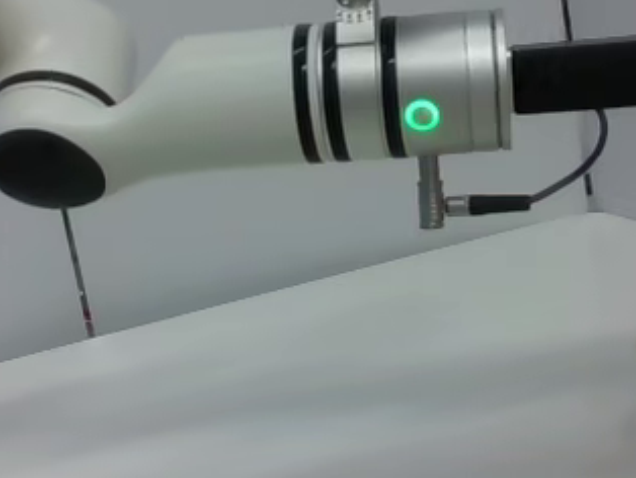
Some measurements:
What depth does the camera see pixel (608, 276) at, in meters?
around 0.806 m
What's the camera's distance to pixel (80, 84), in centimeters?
around 51.2 cm
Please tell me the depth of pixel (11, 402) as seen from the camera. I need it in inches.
around 30.0 in
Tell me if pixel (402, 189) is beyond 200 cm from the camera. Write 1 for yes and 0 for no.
0
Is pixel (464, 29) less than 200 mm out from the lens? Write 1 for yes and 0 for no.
0
